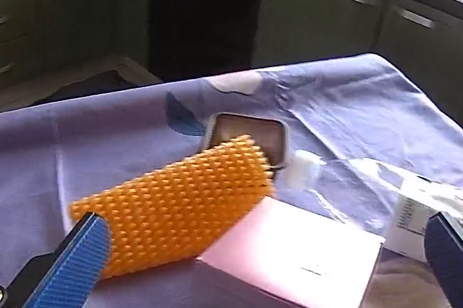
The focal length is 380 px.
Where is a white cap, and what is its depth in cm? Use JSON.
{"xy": [301, 170], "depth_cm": 28.0}
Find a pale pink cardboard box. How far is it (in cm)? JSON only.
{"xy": [277, 292], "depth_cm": 14.8}
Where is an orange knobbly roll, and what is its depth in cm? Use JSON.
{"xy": [165, 214], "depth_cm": 22.9}
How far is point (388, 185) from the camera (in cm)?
32.5
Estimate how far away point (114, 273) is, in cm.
20.7
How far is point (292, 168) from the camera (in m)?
0.282
